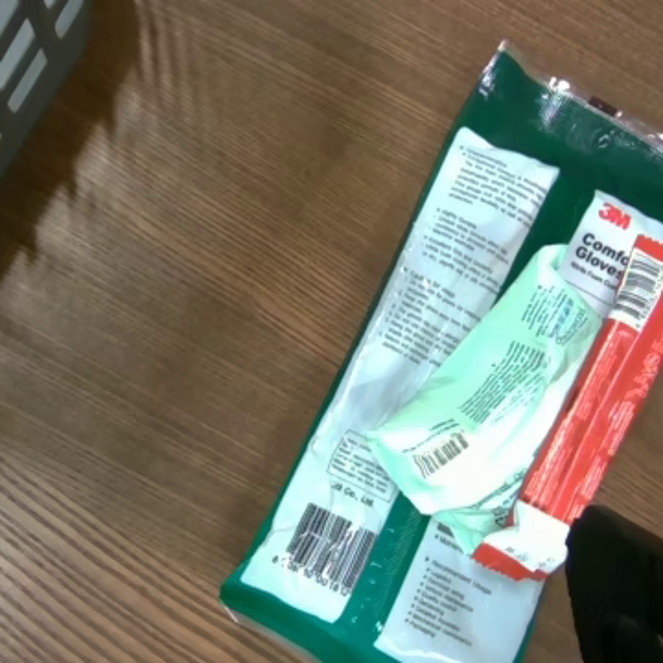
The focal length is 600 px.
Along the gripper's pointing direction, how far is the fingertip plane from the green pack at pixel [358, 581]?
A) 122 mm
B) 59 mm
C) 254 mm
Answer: A
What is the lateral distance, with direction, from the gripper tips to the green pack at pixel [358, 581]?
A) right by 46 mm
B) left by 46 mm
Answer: A
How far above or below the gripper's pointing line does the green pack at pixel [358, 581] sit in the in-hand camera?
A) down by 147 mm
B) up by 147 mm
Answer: A
